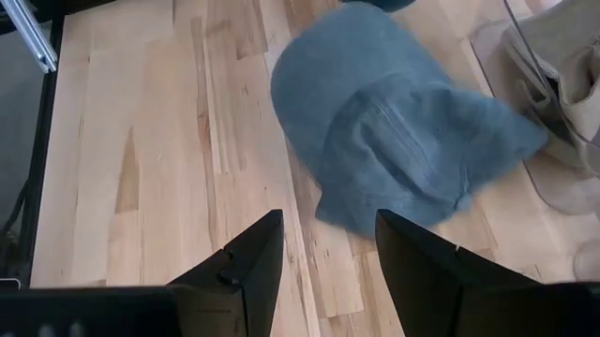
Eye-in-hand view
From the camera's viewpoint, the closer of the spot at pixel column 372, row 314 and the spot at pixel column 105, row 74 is the spot at pixel column 372, row 314.
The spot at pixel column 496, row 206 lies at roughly 11.4 inches from the camera.
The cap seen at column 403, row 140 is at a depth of 10.6 inches.
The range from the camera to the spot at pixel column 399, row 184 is 10.4 inches.
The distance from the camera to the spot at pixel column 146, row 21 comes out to 17.9 inches.
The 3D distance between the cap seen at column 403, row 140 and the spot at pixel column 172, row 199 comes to 10.2 inches.
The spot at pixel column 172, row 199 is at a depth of 13.7 inches.
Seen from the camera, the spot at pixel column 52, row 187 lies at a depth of 15.0 inches.
